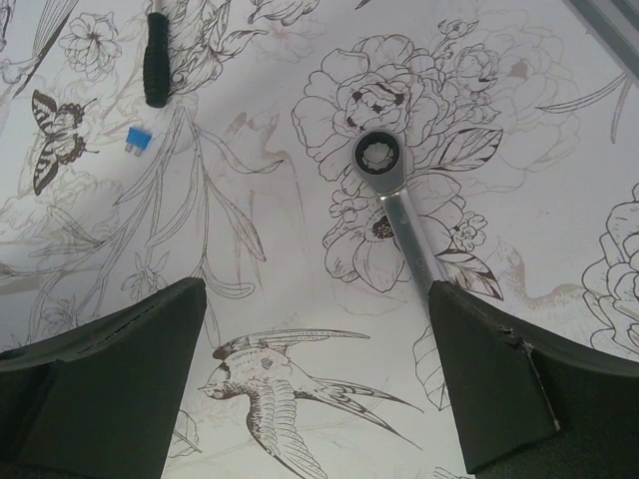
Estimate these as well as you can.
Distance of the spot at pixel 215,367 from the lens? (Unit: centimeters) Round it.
I'd estimate 27 cm.
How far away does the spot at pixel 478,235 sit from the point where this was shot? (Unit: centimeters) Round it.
About 24 cm.
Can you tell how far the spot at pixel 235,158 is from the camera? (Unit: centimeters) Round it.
Somewhere near 29 cm.
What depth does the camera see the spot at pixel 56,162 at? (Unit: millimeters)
320 mm or so.
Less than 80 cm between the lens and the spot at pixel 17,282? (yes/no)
Yes
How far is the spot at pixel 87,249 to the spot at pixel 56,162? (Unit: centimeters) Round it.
Around 8 cm.
